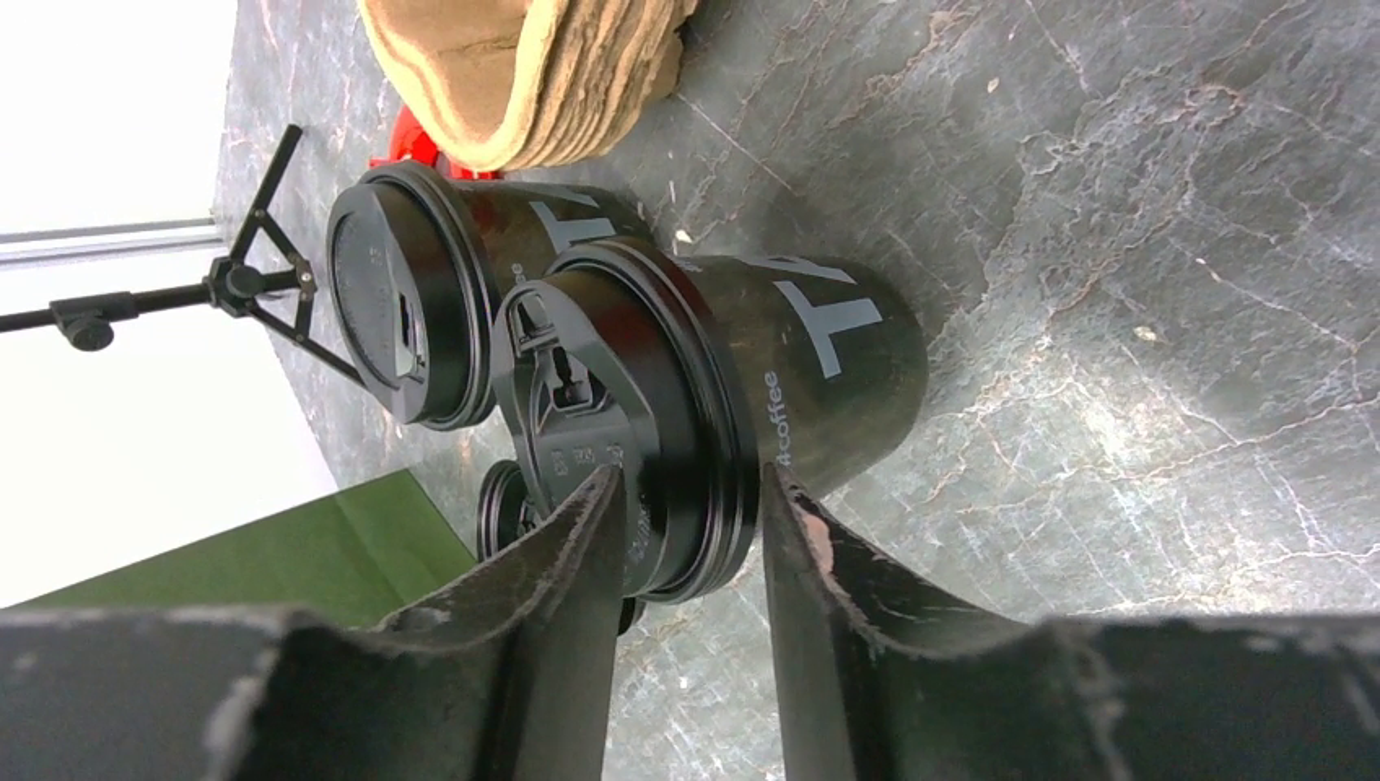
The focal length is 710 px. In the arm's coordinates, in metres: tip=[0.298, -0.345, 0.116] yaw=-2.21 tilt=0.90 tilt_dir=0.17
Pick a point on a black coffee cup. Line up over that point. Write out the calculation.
Black coffee cup: pixel (692, 366)
Where the gripper would land: (691, 480)
Offset right in the picture: about -0.001 m
Offset up in the picture: about 0.024 m
Picture right, in the arm's axes = (cos(yaw), sin(yaw)) = (cos(-2.21), sin(-2.21)) = (-0.597, -0.803)
Picture up, in the arm's axes = (-sin(yaw), cos(yaw)) = (0.803, -0.597)
Move = offset right * picture right + offset up * picture up = -0.001 * (-0.597, -0.803) + 0.024 * (0.803, -0.597) = (0.020, -0.014) m
Target = tip + move = (0.298, -0.345) + (0.020, -0.014) = (0.318, -0.359) m
Distance to move = sqrt(0.020^2 + (-0.014)^2) = 0.024 m
Lined up to begin with (within 0.02 m)? 0.024 >= 0.02, so no
